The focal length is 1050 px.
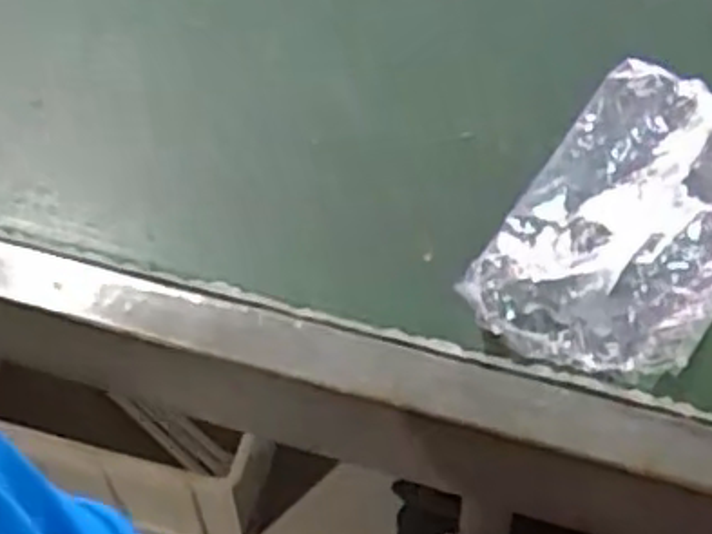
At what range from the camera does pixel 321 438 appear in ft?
2.559

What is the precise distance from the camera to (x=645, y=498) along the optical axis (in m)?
0.688

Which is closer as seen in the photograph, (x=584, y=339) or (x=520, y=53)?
(x=584, y=339)

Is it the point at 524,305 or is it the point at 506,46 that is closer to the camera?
the point at 524,305

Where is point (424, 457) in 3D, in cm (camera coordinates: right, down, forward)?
(4.8, 13.4, 74.4)

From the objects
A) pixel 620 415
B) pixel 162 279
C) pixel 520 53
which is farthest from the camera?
pixel 520 53

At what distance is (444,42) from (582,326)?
0.515m

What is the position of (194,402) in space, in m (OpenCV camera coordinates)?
(-0.123, 0.103, 0.795)

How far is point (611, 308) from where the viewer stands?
71.8cm

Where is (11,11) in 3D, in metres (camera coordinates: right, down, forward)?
(-0.395, -0.293, 1.183)

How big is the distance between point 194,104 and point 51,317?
0.469 m

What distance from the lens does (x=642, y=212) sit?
29.78 inches

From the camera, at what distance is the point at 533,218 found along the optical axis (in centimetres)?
75.3

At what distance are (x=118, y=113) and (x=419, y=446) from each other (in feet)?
2.020

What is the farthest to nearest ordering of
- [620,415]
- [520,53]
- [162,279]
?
[520,53] > [162,279] > [620,415]

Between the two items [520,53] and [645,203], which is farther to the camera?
[520,53]

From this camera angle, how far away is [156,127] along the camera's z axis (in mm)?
1180

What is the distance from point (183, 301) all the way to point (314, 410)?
12.3 cm

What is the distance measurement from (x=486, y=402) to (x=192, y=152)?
23.08 inches

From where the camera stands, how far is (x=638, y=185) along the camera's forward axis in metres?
0.780

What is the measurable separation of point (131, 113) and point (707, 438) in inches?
29.18

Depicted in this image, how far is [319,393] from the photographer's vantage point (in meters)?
0.714

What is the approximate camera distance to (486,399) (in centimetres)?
70.2
